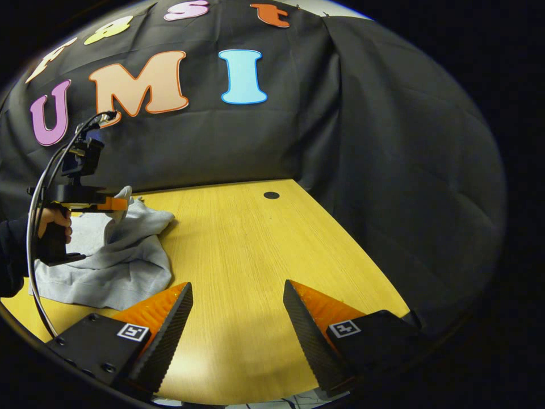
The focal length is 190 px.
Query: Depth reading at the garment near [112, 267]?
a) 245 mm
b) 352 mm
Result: a
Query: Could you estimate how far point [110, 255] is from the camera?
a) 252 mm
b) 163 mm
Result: a
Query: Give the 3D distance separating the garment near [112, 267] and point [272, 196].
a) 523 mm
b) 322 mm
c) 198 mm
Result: a
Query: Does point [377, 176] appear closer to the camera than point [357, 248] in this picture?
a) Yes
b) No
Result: b
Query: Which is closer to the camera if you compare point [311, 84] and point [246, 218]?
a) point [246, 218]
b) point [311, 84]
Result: a
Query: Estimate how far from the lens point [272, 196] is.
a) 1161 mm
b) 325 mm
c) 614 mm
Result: c
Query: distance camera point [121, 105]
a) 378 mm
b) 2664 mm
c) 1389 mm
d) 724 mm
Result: a
